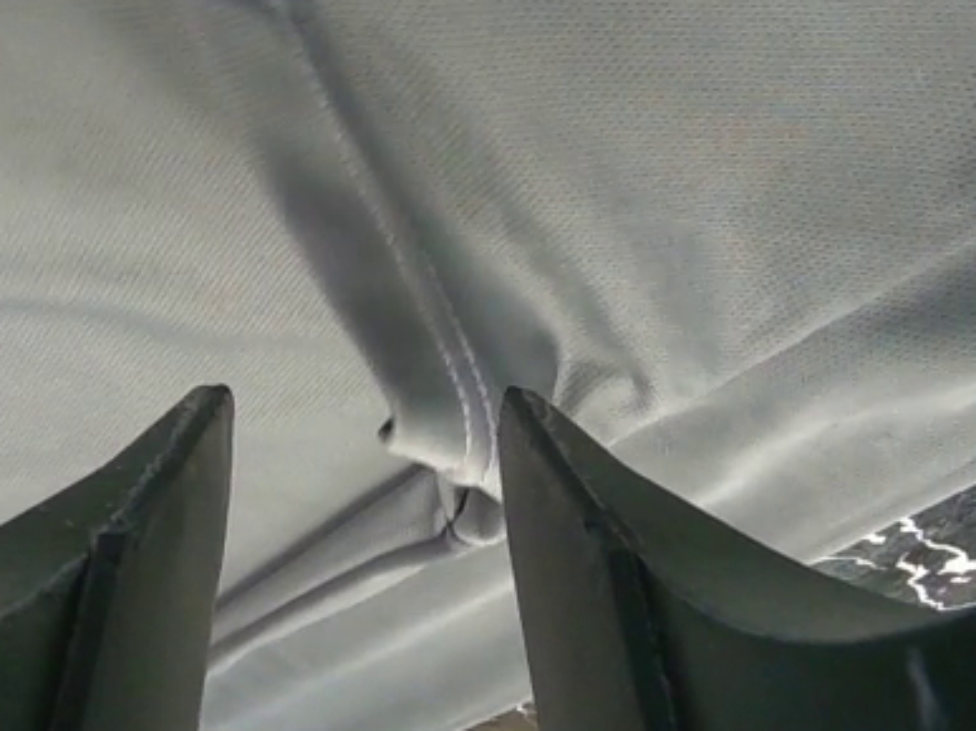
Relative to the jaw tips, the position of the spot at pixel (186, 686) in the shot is lower.
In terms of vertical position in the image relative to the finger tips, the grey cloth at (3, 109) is further up.
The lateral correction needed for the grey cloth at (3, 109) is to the left.
